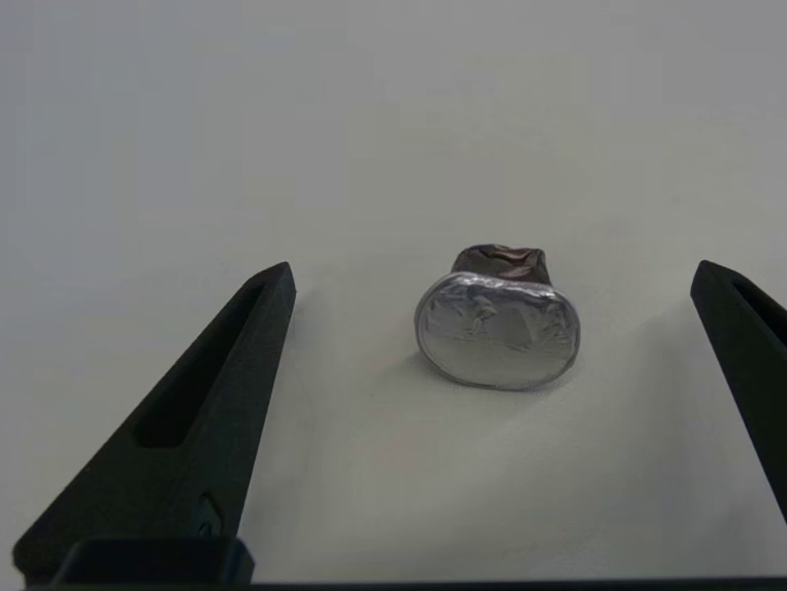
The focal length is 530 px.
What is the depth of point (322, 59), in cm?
17.3
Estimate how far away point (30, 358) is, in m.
0.129
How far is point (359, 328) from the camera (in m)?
0.136
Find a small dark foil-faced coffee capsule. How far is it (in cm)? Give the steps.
Pixel: (498, 322)
Edges: (415, 316), (578, 316)
Size in the image = 578 − 415 = 163 px
True size ≈ 3.5 cm
Depth = focal length × true size / size in the image = 530 × 3.5 / 163 = 11.4 cm
